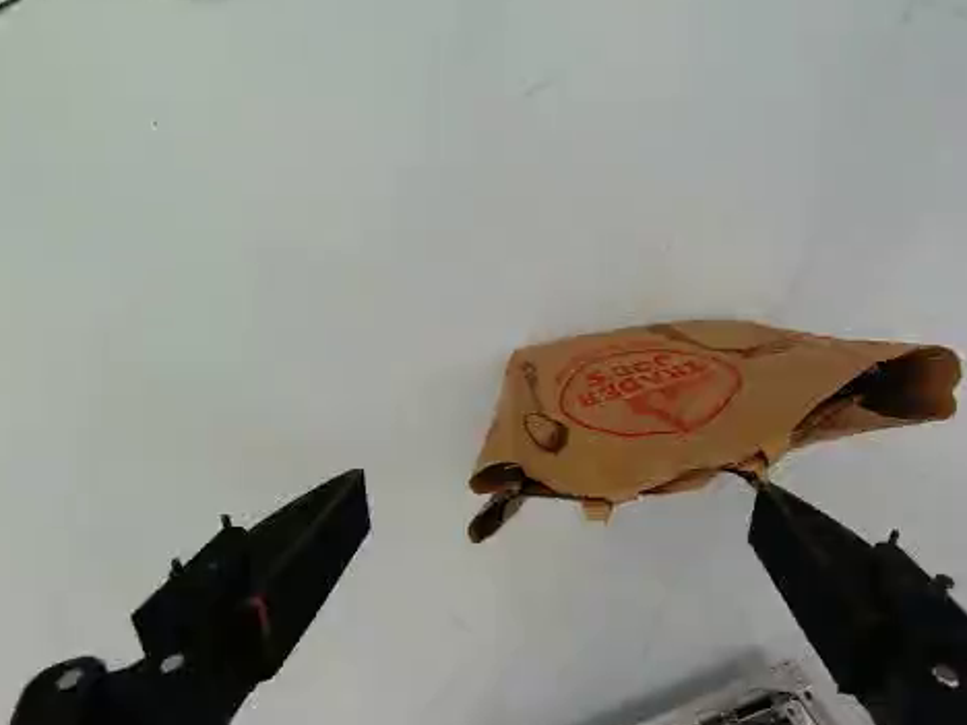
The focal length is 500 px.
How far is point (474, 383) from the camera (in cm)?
69.1
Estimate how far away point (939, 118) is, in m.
0.672
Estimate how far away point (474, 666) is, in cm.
70.0
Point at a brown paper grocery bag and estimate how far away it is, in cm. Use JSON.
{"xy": [610, 418], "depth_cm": 46.9}
